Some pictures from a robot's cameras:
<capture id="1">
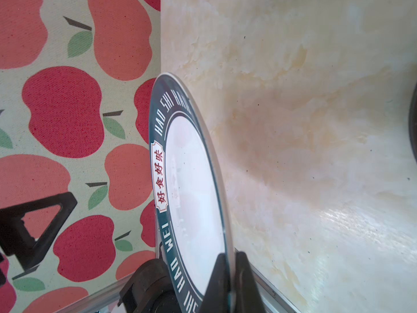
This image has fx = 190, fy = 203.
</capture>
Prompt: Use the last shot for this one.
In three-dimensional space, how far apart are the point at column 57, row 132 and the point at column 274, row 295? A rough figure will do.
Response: 52 centimeters

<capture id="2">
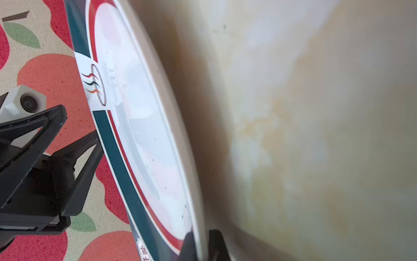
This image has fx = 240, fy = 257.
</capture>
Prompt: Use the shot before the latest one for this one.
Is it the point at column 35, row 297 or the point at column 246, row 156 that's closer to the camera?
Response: The point at column 246, row 156

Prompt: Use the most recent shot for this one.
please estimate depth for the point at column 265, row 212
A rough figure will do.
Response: 7 centimeters

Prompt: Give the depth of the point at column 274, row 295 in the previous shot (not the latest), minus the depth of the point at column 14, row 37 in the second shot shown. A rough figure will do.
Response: -15 centimeters

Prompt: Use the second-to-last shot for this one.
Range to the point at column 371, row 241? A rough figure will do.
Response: 16 centimeters

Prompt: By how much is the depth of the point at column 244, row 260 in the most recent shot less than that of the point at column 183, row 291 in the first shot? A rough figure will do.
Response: 9 centimeters

